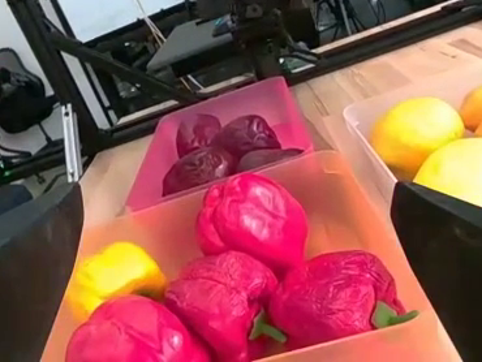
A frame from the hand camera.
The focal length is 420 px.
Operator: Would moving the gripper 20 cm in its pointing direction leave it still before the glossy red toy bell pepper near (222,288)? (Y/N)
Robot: N
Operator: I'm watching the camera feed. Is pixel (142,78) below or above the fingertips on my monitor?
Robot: above
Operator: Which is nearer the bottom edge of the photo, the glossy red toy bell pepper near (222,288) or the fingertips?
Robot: the glossy red toy bell pepper near (222,288)
